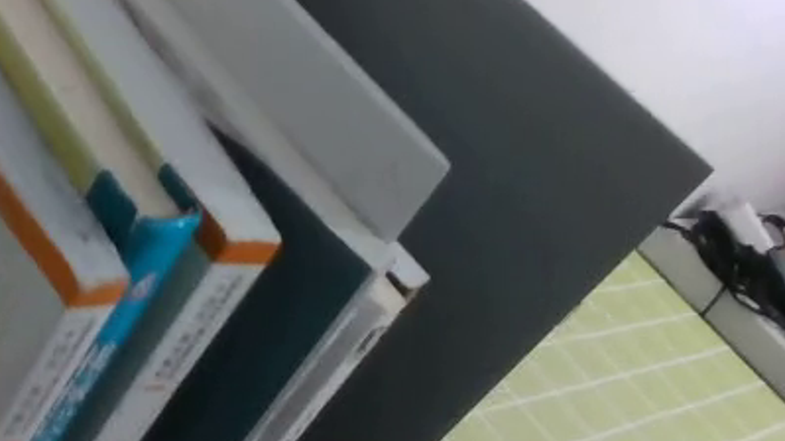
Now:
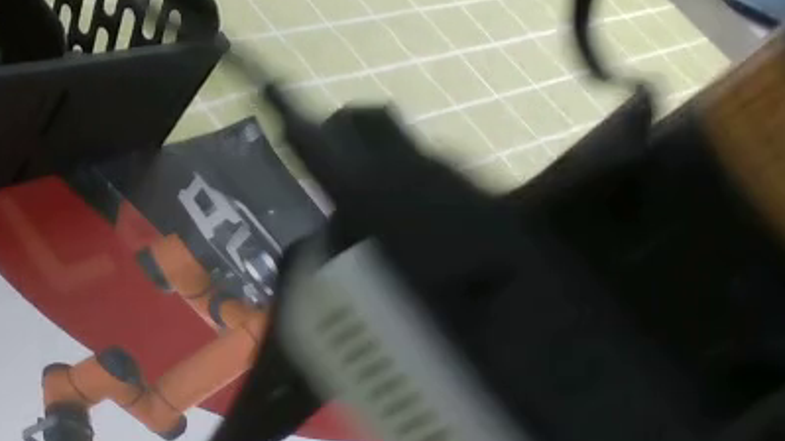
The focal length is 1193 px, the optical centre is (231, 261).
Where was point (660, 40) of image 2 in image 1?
out of view
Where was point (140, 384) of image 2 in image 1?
out of view
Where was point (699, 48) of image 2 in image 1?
out of view
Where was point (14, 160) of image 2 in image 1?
out of view
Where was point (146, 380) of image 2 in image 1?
out of view
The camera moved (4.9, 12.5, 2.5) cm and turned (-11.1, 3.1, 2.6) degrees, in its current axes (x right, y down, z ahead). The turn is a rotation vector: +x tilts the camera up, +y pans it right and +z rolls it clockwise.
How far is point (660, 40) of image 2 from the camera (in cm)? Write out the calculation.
Same point in image 1: out of view, so can't triangulate
Estimated depth ≈ 94.4 cm
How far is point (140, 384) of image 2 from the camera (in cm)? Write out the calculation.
Same point in image 1: out of view, so can't triangulate
Estimated depth ≈ 44.0 cm
